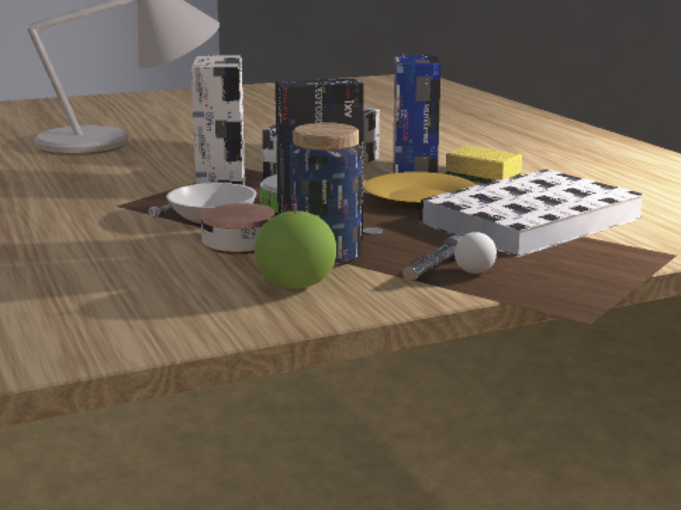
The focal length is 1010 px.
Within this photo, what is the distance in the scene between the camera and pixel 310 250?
0.964 m

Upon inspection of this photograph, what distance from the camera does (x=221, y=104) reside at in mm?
1258

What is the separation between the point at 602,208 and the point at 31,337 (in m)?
0.648

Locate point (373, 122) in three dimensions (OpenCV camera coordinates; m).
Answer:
(0.048, -0.193, 1.472)

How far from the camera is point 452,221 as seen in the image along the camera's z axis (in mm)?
1162

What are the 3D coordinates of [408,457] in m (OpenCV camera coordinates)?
(0.163, 0.485, 2.430)

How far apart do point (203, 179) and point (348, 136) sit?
32.3 centimetres

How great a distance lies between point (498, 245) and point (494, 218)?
0.031 m

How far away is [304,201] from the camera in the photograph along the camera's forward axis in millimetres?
1039

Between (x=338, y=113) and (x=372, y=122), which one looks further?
(x=372, y=122)

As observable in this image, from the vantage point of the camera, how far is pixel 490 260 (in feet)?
3.354

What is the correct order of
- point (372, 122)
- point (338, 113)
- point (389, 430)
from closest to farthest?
point (338, 113) → point (372, 122) → point (389, 430)

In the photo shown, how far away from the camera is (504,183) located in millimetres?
1259

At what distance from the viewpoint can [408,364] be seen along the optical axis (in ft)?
9.553

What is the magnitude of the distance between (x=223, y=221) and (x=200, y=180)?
20.8cm

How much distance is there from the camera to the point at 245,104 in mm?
1897

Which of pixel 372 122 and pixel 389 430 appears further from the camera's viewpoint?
pixel 389 430

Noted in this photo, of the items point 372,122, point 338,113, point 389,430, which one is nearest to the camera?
point 338,113

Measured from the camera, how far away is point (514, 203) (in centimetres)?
117.7

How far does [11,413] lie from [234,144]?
1.817 feet

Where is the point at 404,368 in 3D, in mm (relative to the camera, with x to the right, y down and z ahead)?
(182, 324, 2886)

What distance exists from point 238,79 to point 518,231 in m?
0.404
